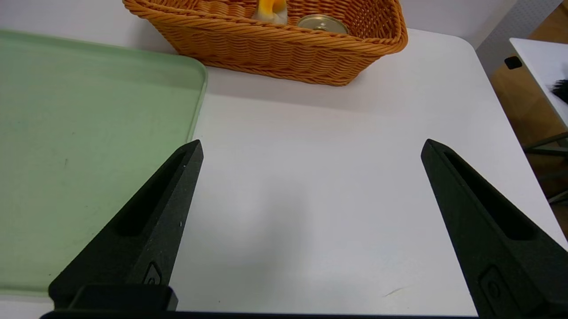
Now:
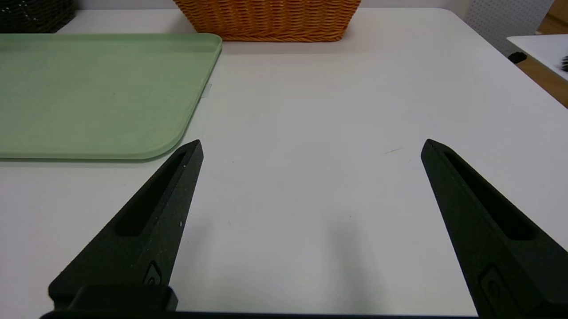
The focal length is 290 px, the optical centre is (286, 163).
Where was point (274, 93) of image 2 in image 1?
[268, 179]
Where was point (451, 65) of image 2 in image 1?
[462, 146]
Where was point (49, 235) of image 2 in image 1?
out of view
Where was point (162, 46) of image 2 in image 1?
[132, 68]
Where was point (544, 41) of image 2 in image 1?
[542, 51]
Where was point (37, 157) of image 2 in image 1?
out of view
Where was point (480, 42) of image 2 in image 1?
[494, 107]
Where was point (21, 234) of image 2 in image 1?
out of view
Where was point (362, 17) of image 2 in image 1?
hidden
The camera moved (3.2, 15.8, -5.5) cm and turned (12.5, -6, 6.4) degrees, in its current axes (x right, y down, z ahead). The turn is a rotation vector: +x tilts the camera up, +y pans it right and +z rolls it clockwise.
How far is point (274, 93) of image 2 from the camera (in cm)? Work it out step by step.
In image 1: (268, 179)
Lens distortion: small
Corrected for the turn = (268, 179) rotated by (-12.5, 6, -6.4) degrees = (304, 244)
Shift in y = 244 - 93 = 151 px
Pixels from centre = 244 - 163 = 81 px
Depth = (focal length * move down - pixels from centre * move ahead) / shift = (290 * 15.8 - 81 * (-5.5)) / 151 = (4582 - (-445.5)) / 151 = 5027.5 / 151 = 33.3 cm
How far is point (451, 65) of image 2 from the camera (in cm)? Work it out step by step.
In image 1: (462, 146)
Lens distortion: small
Corrected for the turn = (462, 146) rotated by (-12.5, 6, -6.4) degrees = (508, 188)
Shift in y = 188 - 65 = 123 px
Pixels from centre = 188 - 163 = 25 px
Depth = (focal length * move down - pixels from centre * move ahead) / shift = (290 * 15.8 - 25 * (-5.5)) / 123 = (4582 - (-137.5)) / 123 = 4719.5 / 123 = 38.4 cm
